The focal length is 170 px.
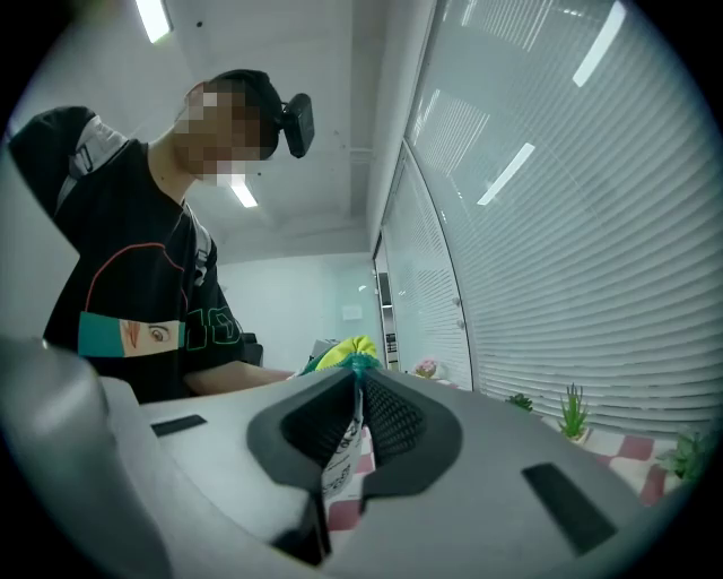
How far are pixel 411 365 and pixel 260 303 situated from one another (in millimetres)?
2440

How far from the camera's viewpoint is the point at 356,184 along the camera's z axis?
101.26 inches

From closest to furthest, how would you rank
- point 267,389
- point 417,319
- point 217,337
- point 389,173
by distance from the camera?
1. point 267,389
2. point 217,337
3. point 417,319
4. point 389,173

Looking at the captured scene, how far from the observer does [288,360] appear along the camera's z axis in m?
2.310

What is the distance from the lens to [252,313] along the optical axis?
8.114 ft

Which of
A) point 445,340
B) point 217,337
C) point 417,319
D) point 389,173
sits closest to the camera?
point 217,337

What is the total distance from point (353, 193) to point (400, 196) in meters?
1.711

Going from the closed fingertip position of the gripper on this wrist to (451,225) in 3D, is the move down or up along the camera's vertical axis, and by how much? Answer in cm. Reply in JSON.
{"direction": "up", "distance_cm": 33.0}

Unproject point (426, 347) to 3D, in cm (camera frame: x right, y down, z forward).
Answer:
(40.4, 38.4, 100.8)

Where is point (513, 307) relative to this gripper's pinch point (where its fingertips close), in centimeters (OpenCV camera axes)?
(45.6, 0.6, 30.2)

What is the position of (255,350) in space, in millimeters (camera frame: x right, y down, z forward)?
(-1574, 928, 2193)

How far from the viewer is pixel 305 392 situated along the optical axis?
0.071m

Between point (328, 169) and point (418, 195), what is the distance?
6.191 ft

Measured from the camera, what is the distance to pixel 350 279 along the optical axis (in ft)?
9.005

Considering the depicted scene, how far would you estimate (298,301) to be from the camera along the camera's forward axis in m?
2.579

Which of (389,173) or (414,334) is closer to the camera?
(414,334)

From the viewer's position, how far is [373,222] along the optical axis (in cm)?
248.1

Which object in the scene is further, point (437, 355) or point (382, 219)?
point (382, 219)

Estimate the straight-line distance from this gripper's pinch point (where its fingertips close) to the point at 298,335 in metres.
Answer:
2.595

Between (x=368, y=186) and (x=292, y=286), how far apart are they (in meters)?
2.064

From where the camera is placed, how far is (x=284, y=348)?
2355 mm

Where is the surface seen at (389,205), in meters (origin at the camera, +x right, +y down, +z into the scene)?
(0.278, -0.857, 1.673)

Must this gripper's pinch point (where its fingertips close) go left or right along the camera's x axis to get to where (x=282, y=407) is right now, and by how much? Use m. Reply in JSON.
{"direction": "left", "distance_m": 0.026}

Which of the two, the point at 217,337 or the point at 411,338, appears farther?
the point at 411,338

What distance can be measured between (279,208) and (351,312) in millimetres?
2279

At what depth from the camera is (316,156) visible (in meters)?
1.982

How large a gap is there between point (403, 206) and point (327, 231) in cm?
206.8
